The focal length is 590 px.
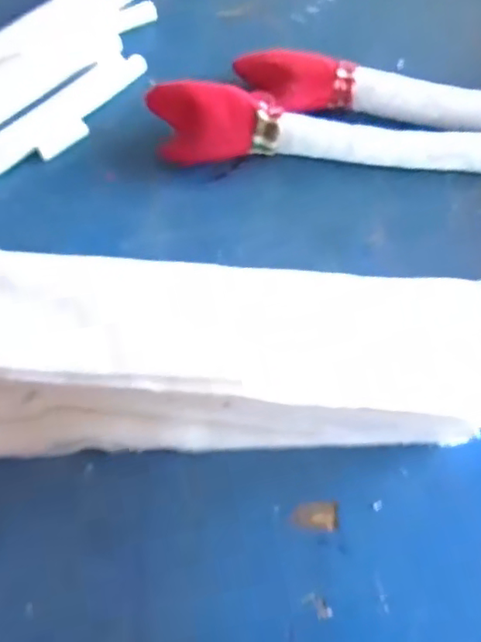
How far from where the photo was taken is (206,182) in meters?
0.52

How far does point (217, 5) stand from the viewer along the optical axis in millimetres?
644

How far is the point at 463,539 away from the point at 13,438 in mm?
306

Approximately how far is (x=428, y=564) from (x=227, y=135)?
0.37 metres

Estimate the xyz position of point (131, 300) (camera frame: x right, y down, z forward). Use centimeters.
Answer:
(-7.2, -1.3, 39.7)

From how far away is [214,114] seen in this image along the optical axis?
0.51 metres

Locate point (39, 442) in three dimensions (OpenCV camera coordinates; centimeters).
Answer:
(-13.6, 8.2, 39.1)

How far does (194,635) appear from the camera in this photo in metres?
0.34

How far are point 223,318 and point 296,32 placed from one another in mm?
377

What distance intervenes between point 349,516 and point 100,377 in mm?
184

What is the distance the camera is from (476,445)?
406mm

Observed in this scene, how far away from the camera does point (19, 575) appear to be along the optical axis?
35.6cm

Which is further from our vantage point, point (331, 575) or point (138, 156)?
point (138, 156)

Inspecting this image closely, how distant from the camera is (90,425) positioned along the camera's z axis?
1.262 ft

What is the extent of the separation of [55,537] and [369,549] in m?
0.20

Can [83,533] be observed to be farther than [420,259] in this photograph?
No

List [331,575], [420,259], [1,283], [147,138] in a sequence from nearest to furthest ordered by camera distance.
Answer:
1. [331,575]
2. [1,283]
3. [420,259]
4. [147,138]

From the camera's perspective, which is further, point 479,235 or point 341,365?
point 479,235

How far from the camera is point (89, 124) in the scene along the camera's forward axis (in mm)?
539

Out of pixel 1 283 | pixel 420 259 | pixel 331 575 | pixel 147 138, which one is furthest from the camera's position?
pixel 147 138

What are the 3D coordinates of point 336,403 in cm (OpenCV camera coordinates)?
(6.0, 5.2, 36.6)

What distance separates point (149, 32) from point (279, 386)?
1.401 ft

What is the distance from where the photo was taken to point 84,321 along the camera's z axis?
38.3cm
